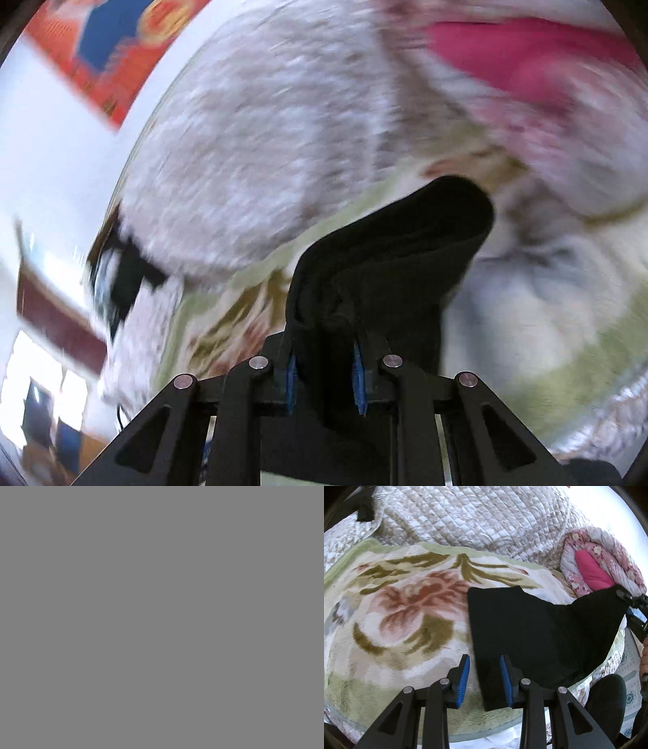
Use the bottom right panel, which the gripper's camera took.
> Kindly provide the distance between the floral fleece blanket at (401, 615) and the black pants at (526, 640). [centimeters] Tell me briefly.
20.9 centimetres
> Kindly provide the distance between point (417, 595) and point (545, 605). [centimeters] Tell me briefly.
28.0 centimetres
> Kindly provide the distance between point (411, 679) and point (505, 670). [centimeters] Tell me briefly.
10.7 centimetres
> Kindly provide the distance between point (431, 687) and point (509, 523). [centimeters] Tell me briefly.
53.2 centimetres
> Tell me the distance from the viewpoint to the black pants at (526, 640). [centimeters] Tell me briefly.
19.0 centimetres or so.
